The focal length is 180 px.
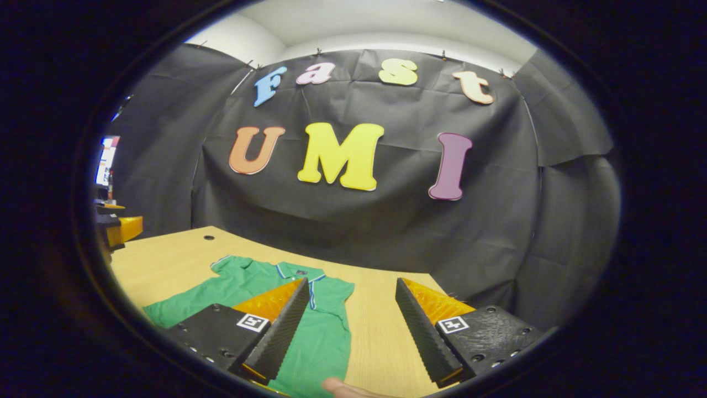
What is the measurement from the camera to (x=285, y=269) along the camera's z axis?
522 millimetres

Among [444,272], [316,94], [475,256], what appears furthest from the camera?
[316,94]

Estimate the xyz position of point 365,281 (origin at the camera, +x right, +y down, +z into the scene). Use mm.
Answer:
(37, 310, 564)

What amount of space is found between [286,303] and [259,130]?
0.95 meters

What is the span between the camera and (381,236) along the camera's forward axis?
2.307 ft

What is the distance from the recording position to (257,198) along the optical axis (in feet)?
2.40

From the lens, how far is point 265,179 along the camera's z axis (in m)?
0.74

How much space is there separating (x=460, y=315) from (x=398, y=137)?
28.07 inches

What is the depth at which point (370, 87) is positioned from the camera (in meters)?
0.67

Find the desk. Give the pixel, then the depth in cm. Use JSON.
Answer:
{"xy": [381, 331], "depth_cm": 31.0}

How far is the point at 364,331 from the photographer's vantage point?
0.31m

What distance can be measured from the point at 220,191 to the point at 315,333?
902 millimetres

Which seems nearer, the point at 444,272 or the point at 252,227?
the point at 444,272

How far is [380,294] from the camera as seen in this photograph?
48.4 cm

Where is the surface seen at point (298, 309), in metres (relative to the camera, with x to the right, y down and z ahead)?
(-0.043, 0.090, 0.105)

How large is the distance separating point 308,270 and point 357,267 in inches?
8.19

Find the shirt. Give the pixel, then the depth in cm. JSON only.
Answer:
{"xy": [326, 331], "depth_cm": 28.9}

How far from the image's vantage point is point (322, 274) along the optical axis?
563mm

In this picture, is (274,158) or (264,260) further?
(274,158)
